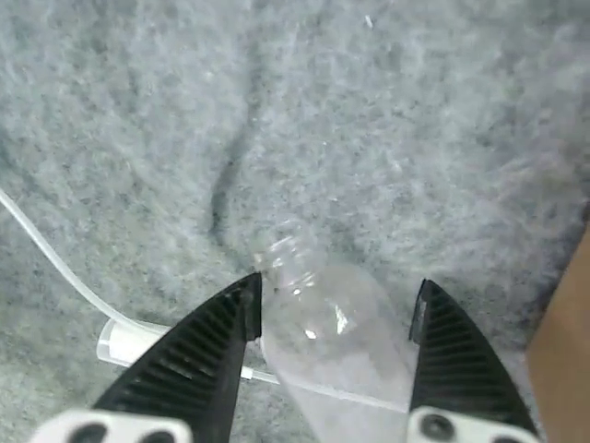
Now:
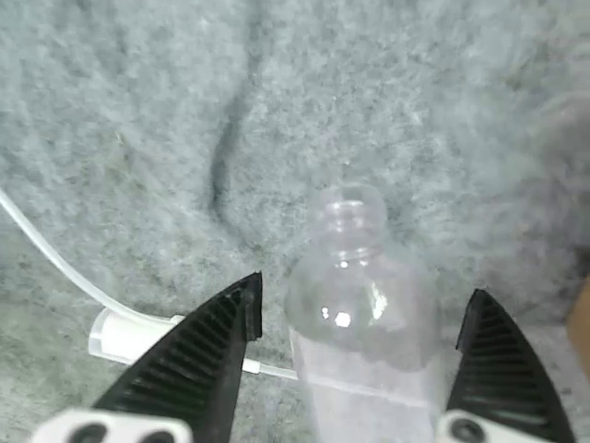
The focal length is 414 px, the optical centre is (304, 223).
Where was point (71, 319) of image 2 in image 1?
[78, 323]
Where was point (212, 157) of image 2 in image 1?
[213, 188]
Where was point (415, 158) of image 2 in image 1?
[395, 199]
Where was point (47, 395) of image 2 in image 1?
[54, 389]
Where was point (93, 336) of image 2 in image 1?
[102, 342]
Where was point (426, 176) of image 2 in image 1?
[405, 216]
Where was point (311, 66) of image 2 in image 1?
[304, 115]
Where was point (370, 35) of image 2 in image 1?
[357, 93]
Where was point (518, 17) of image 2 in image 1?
[489, 85]
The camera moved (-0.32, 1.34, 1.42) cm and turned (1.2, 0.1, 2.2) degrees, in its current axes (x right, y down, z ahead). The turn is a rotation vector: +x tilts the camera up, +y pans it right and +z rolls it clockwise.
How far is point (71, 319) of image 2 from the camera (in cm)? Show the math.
Same point in image 1: (78, 323)
Lens distortion: small
Without the rotation = (78, 323) rotated by (-1.2, -0.1, -2.2) degrees = (80, 341)
Shift in y = 341 - 319 = 22 px
Pixels from centre = 341 - 223 = 118 px
Depth = (focal length × move down - pixels from centre × move ahead) / shift = (414 × 1.34 - 118 × 1.42) / 22 = (554.76 - 167.56) / 22 = 387.2 / 22 = 17.6 cm
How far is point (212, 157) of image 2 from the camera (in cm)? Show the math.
Same point in image 1: (213, 188)
Lens distortion: small
Without the rotation = (213, 188) rotated by (-1.2, -0.1, -2.2) degrees = (211, 200)
Shift in y = 200 - 157 = 43 px
Pixels from centre = 200 - 223 = -23 px
Depth = (focal length × move down - pixels from centre × move ahead) / shift = (414 × 1.34 - (-23) × 1.42) / 43 = (554.76 - (-32.66)) / 43 = 587.42 / 43 = 13.7 cm
